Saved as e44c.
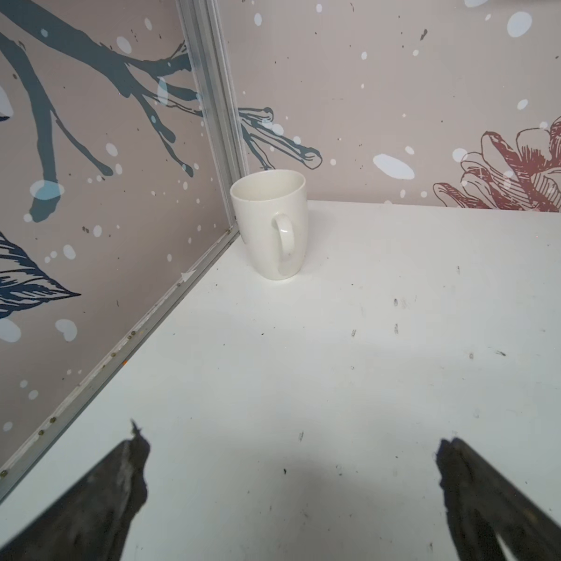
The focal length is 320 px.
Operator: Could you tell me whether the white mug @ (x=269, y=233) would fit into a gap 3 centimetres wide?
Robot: No.
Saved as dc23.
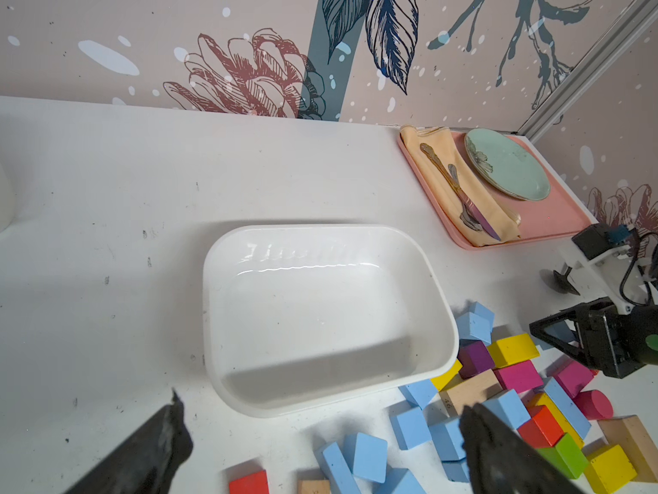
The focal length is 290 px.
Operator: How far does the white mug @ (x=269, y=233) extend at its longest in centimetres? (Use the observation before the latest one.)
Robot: 12.0
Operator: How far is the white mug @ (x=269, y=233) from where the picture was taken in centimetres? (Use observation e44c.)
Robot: 32.2
